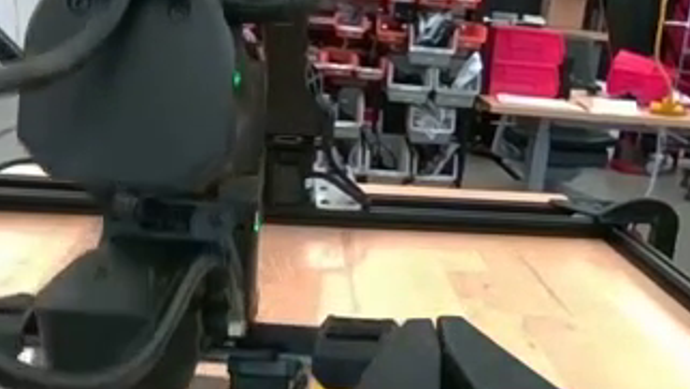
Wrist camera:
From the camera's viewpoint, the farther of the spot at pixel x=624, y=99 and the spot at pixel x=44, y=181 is the spot at pixel x=624, y=99.
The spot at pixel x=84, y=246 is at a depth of two feet.
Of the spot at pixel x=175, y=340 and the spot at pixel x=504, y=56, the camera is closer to the spot at pixel x=175, y=340.
